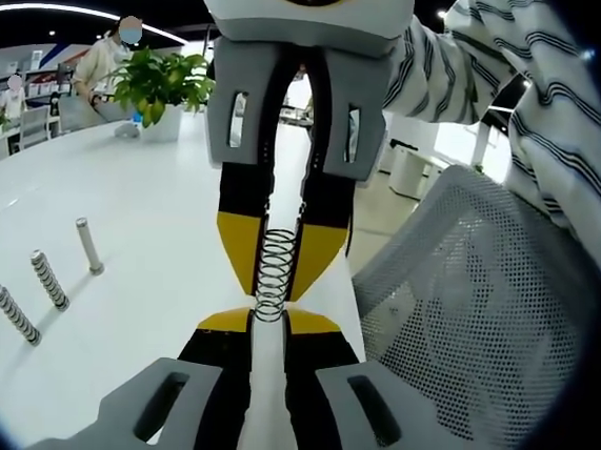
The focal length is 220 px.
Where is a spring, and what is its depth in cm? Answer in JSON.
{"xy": [276, 261], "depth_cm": 10.7}
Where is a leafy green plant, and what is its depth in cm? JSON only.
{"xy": [157, 81], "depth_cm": 51.4}
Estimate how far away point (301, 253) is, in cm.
10.0
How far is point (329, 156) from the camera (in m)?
0.092
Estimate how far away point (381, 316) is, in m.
0.191
